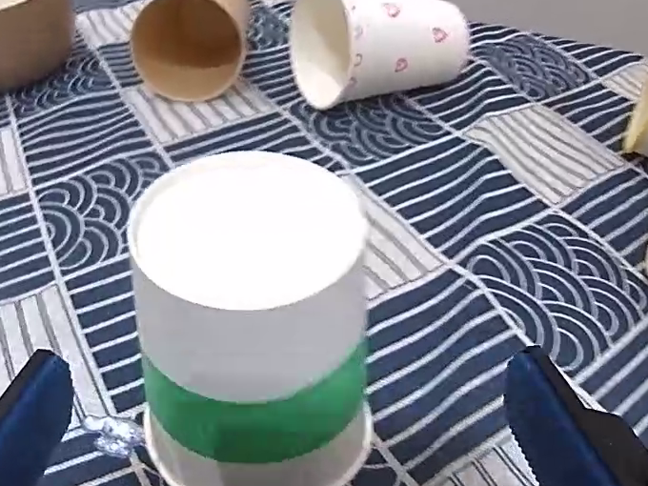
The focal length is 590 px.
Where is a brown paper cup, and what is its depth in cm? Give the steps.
Position in the image: (189, 33)
Edges: (131, 39), (245, 39)
Apparent span = 245 − 131 = 114 px
Actual span ≈ 7.1 cm
Distance = focal length × actual span / apparent span = 590 × 7.1 / 114 = 36.7 cm
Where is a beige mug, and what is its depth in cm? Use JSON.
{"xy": [9, 29], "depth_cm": 33.7}
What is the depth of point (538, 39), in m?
0.408
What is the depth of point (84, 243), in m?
0.258
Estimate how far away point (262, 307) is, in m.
0.112
